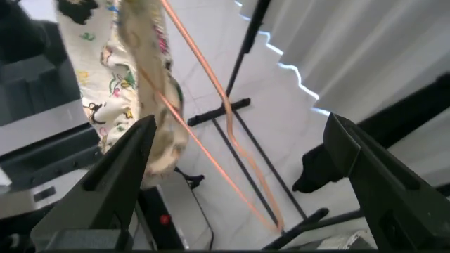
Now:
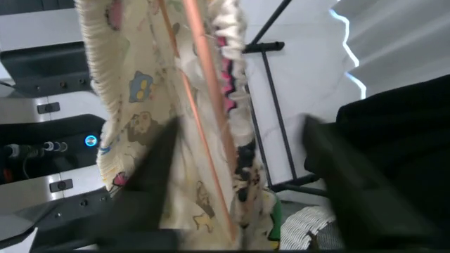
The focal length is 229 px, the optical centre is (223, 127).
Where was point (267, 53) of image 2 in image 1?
[238, 110]
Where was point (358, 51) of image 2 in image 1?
[313, 87]
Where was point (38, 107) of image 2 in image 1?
[34, 196]
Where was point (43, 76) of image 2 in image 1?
[38, 169]
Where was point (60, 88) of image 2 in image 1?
[53, 174]
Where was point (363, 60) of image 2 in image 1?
[321, 92]
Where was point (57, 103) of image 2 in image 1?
[52, 187]
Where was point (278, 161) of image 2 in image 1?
[282, 206]
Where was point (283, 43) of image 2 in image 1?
[249, 99]
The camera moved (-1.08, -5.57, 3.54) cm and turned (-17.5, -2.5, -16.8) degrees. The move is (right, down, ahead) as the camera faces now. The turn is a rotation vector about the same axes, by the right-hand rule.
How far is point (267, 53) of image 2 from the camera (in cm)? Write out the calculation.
Same point in image 1: (238, 110)
Lens distortion: small
With the camera's turn undone = (238, 110) rotated by (17.5, 2.5, 16.8) degrees = (265, 44)
Shift in y = 44 - 53 = -9 px, too small to triangulate
Depth by eye ≈ 121.3 cm
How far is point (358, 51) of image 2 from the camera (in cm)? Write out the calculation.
Same point in image 1: (313, 87)
Lens distortion: small
With the camera's turn undone = (313, 87) rotated by (17.5, 2.5, 16.8) degrees = (353, 42)
Shift in y = 42 - 51 = -9 px, too small to triangulate
Depth by eye ≈ 129.8 cm
